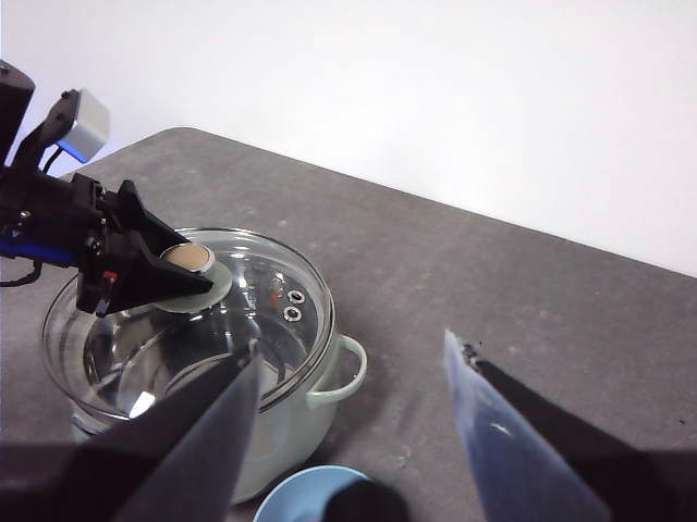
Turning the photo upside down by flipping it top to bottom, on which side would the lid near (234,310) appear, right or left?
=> left
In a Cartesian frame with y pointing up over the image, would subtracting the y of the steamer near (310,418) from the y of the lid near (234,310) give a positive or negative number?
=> positive
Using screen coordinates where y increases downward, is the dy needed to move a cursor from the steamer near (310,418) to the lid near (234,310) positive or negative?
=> negative
